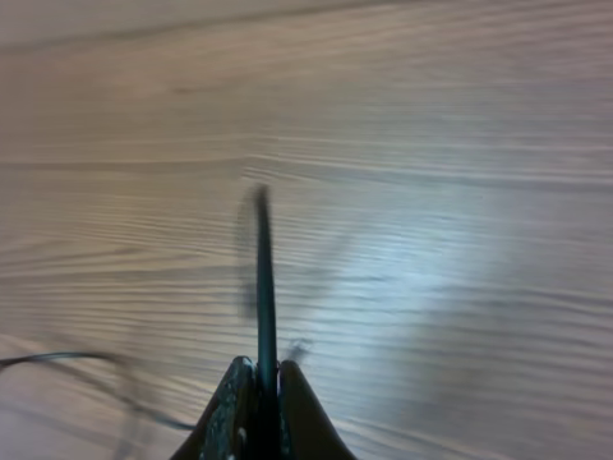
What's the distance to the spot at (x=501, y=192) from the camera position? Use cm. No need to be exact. 34
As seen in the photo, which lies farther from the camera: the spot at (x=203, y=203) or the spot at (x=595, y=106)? spot at (x=203, y=203)
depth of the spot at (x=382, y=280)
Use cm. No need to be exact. 36
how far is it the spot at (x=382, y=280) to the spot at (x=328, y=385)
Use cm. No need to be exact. 10
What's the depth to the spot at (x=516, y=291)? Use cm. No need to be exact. 33
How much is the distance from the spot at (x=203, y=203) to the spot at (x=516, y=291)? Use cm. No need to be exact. 29
